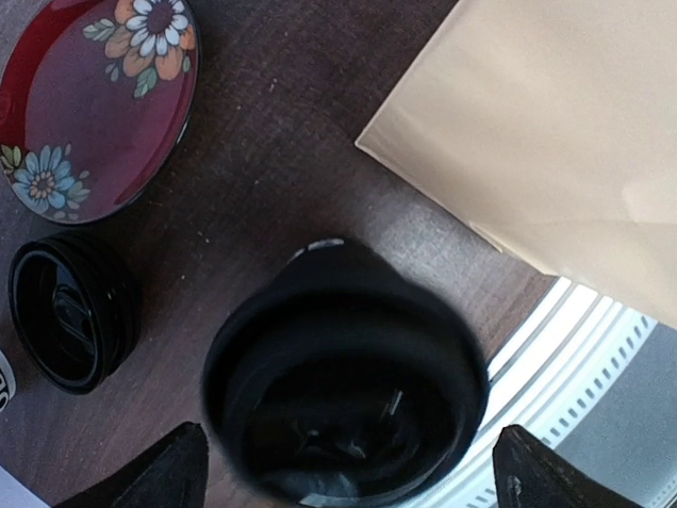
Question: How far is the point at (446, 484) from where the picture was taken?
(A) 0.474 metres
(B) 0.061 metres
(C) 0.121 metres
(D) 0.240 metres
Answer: (D) 0.240 metres

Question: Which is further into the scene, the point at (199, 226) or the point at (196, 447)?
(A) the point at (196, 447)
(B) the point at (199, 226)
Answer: (B) the point at (199, 226)

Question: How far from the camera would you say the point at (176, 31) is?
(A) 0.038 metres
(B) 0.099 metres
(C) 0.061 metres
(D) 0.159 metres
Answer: (D) 0.159 metres

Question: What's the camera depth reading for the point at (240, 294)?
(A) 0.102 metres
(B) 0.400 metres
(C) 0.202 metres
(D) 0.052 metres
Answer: (C) 0.202 metres

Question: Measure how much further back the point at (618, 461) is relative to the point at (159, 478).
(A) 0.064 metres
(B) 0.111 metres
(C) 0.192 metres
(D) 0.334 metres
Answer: (C) 0.192 metres

